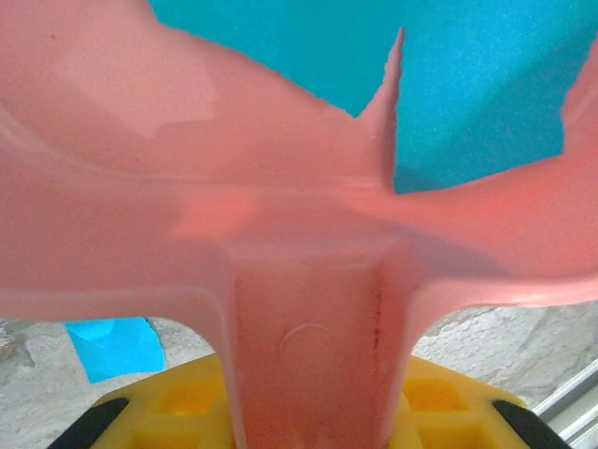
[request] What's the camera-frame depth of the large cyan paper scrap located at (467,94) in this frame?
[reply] Approximately 7.2 centimeters.
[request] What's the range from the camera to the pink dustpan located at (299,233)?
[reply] Approximately 5.9 centimeters.
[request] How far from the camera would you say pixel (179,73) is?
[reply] Approximately 7.1 centimeters.
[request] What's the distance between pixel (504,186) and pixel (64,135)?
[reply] Approximately 8.7 centimeters.
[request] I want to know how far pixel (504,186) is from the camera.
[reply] Approximately 7.1 centimeters.
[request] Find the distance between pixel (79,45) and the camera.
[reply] Approximately 6.8 centimeters.
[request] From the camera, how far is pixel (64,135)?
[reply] Approximately 7.2 centimeters.
